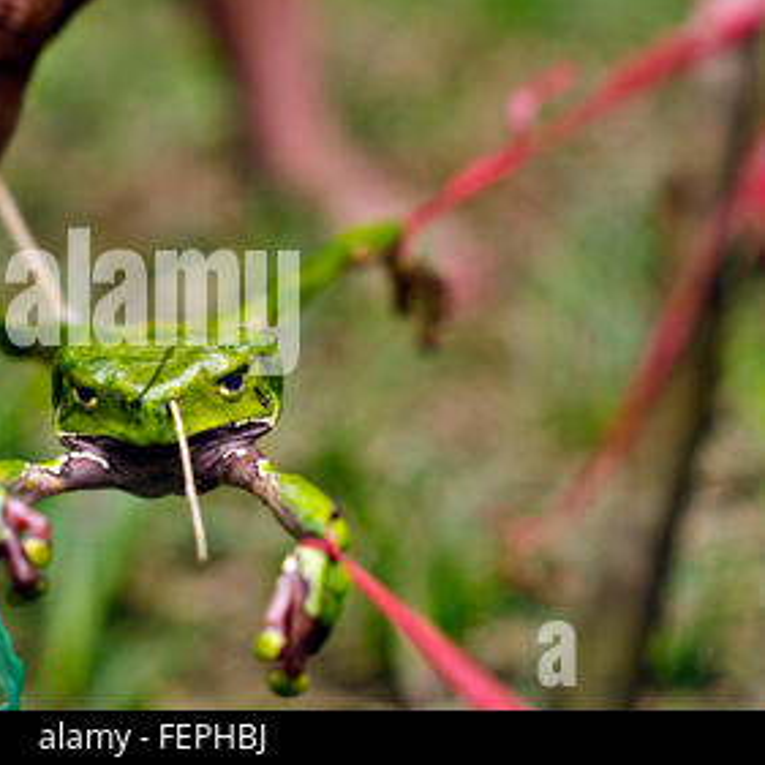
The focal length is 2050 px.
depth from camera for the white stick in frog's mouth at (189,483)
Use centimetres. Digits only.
34.9
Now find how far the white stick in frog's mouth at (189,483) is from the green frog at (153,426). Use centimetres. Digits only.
1.4
